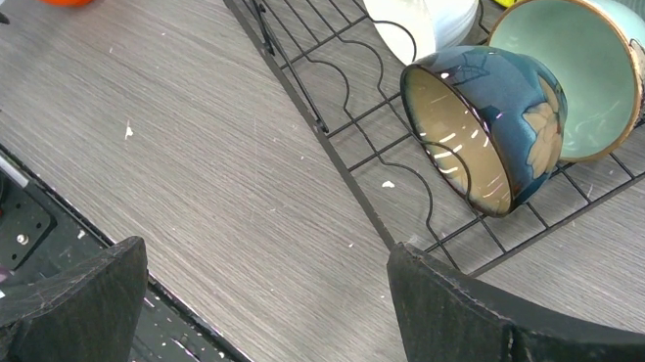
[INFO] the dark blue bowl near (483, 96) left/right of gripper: right
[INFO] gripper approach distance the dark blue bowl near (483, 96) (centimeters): 11.7
